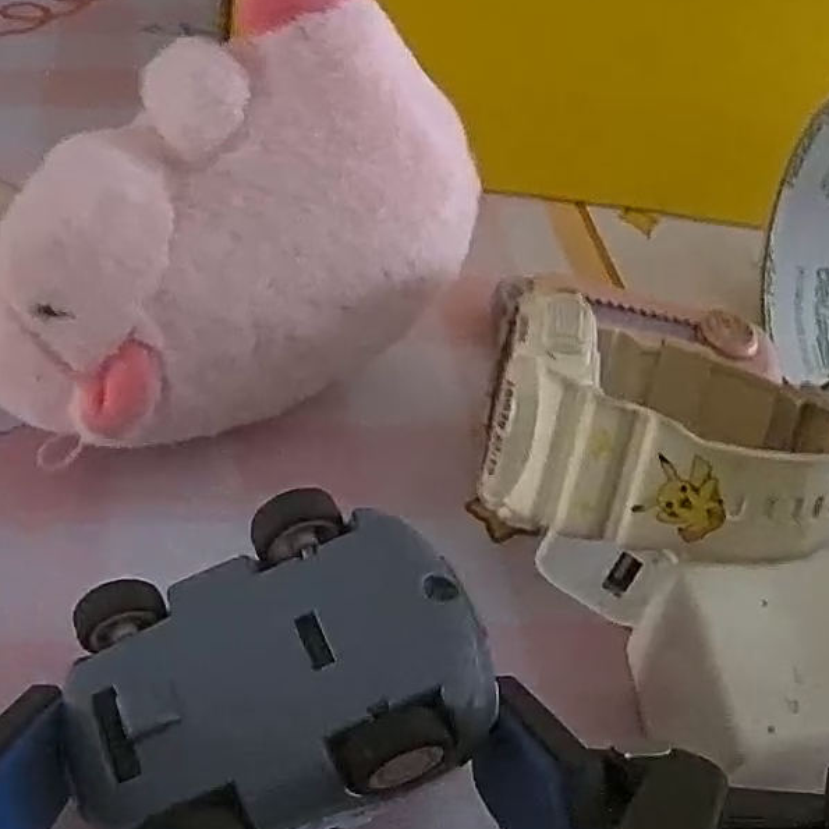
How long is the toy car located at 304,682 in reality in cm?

Probably 5.7 centimeters.

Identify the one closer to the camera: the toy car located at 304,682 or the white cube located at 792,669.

It's the toy car.

